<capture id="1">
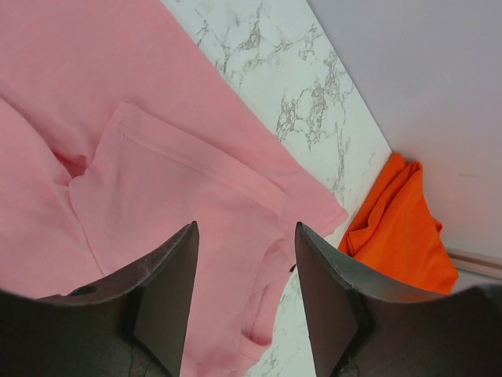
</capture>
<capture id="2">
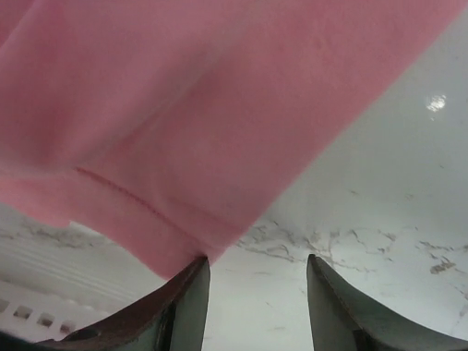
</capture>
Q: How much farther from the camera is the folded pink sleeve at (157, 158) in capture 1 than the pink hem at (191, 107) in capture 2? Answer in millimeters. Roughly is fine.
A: 122 mm
